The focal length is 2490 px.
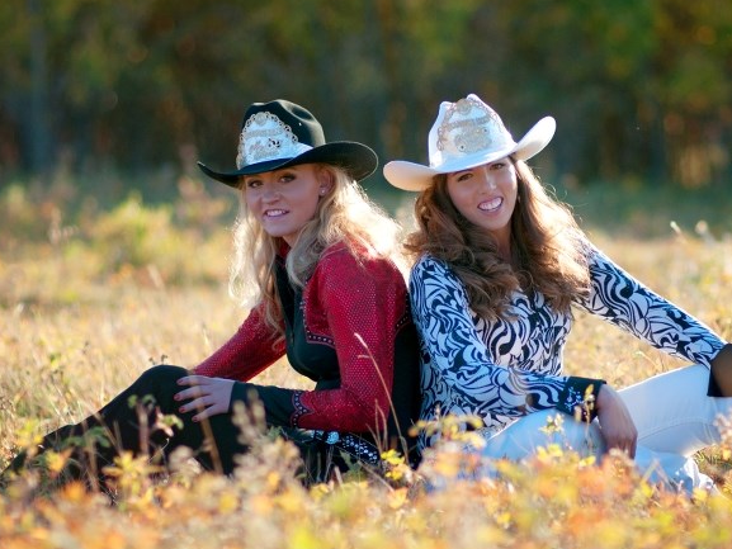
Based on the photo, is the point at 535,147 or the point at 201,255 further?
the point at 201,255

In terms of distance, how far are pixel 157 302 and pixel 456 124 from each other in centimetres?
919

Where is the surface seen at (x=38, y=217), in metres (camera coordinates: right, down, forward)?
(-3.47, -0.61, 26.48)

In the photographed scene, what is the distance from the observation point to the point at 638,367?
1080 centimetres

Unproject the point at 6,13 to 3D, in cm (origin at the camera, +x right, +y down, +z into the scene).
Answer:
(-548, -399, 3809)

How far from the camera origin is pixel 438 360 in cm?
792

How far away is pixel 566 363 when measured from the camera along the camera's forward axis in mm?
11429

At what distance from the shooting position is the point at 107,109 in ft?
147

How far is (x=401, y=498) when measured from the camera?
6874mm

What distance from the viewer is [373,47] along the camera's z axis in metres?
44.1

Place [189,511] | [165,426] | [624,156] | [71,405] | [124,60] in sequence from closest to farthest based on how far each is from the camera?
[189,511]
[165,426]
[71,405]
[124,60]
[624,156]

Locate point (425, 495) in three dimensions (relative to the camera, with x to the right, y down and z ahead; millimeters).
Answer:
(179, 662, 7451)

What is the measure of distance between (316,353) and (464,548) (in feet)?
10.8

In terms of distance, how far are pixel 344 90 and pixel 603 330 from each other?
3281cm

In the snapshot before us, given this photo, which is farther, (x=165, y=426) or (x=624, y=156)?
(x=624, y=156)

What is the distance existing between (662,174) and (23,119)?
40.4 ft

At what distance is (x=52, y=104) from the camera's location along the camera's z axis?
40.5 metres

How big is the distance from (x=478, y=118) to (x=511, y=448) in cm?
144

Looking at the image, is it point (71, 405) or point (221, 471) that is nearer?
point (221, 471)

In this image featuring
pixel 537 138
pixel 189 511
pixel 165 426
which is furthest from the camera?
pixel 537 138

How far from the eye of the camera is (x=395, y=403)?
27.3 ft

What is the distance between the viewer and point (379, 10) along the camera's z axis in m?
44.0

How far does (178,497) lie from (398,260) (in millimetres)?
2884
